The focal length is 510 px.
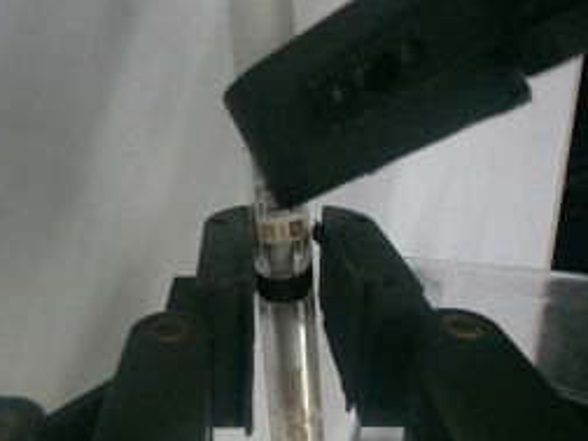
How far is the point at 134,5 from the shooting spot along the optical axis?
132 mm

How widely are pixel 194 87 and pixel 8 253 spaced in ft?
0.232

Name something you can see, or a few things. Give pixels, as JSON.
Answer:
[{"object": "clear barrel", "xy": [285, 327]}]

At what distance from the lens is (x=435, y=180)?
0.274m

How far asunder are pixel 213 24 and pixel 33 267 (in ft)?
0.292

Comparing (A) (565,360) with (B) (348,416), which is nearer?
(A) (565,360)

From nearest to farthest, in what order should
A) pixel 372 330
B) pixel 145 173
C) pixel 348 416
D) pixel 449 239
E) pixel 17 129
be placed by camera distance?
pixel 372 330, pixel 17 129, pixel 145 173, pixel 348 416, pixel 449 239

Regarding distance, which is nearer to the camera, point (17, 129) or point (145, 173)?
point (17, 129)

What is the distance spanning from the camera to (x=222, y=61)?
156 millimetres

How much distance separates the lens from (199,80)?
150 millimetres

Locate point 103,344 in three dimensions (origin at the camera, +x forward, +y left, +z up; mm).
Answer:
(129, 50, -33)

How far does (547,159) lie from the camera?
422 millimetres

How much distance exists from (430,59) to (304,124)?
0.020 m

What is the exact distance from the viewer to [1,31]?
10.6cm

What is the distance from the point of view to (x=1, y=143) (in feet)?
0.351

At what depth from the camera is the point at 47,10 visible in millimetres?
114

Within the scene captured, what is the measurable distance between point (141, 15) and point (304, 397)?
0.347 feet

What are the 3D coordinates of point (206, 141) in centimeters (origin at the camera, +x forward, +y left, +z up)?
(15.3, 2.7, 2.4)
